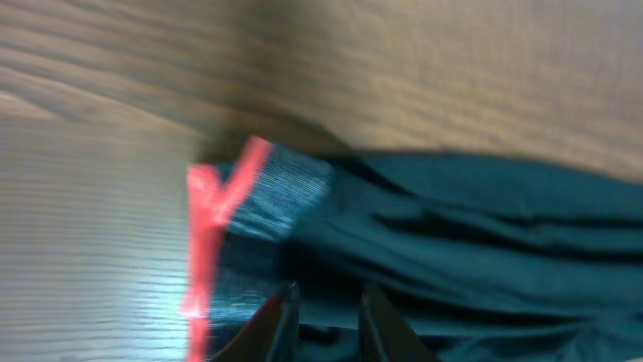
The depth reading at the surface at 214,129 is 197 mm.
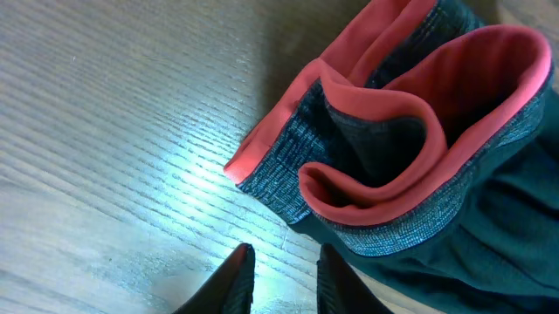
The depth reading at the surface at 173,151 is 161 mm.
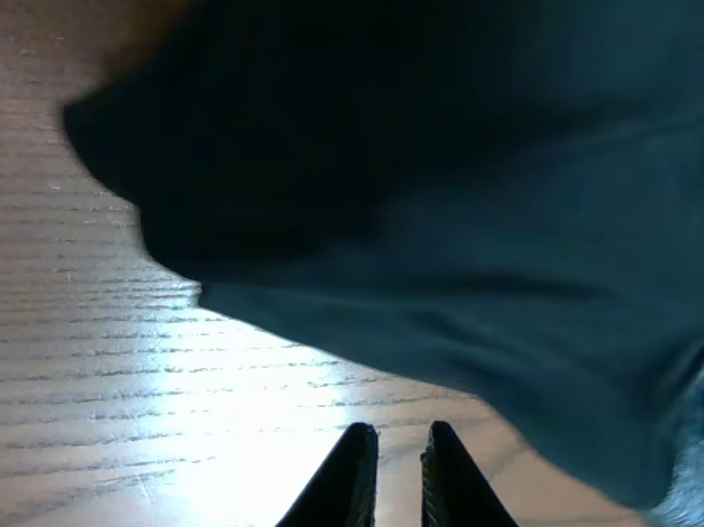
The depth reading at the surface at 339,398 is 186 mm.
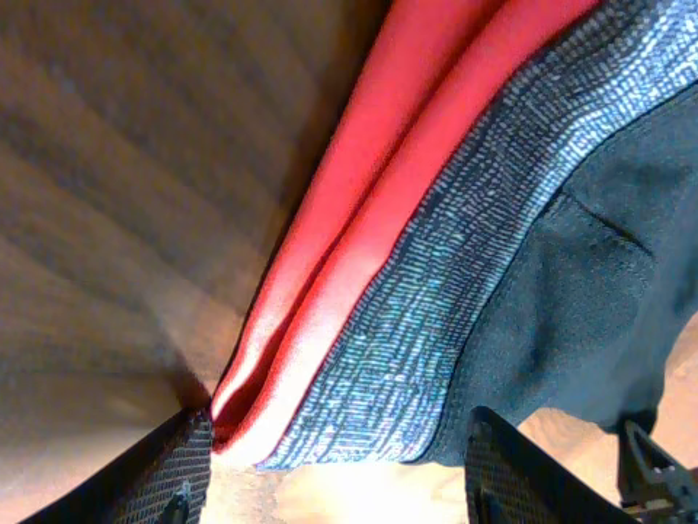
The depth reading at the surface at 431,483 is 272 mm.
